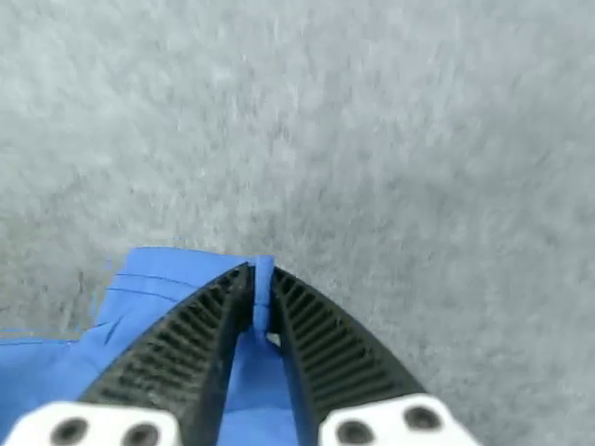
Guess how far pixel (588, 74) is from the lens.
(a) 165 millimeters (b) 83 millimeters (c) 329 millimeters
=> c
From the viewpoint of this shot, is pixel (400, 101) under 400 millimeters away?
(a) No (b) Yes
=> b
Would you say pixel (267, 215) is behind pixel (199, 376), depth-wise, from the camera's view?
(a) No (b) Yes
=> b
Would pixel (163, 395) be more than 40 millimeters from the camera in this shot?
(a) Yes (b) No
=> a
Any idea how far pixel (199, 376) is from pixel (267, 215)?
(a) 315 millimeters (b) 152 millimeters (c) 219 millimeters (d) 105 millimeters
=> c
